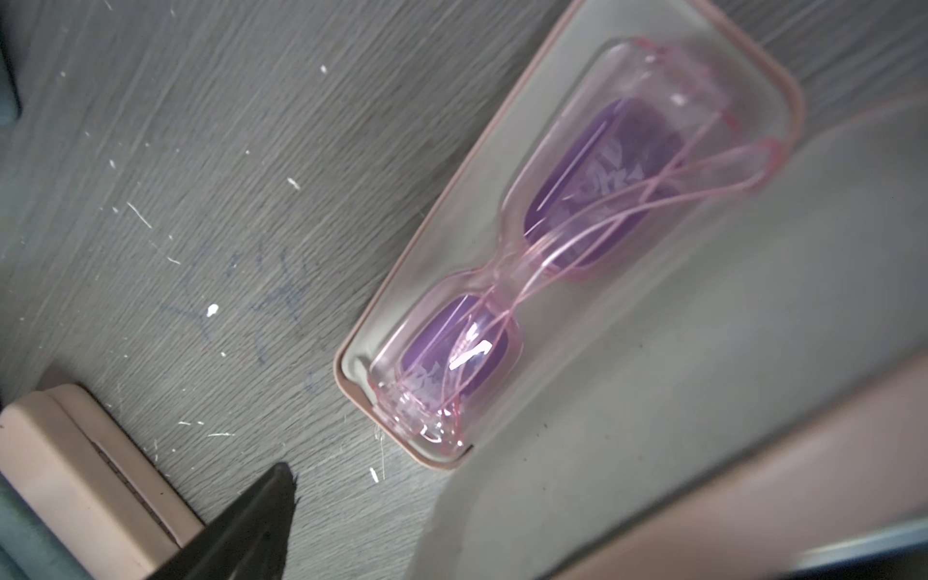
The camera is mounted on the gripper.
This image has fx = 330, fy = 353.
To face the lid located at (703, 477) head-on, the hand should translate 9.7 cm to the right and 2.8 cm down.
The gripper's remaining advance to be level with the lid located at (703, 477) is 2.0 cm.
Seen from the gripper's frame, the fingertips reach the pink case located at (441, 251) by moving 0.4 cm to the left, 4.4 cm up and 5.8 cm forward.
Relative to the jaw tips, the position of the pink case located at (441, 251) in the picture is higher.
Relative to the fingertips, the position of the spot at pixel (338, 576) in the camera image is lower.
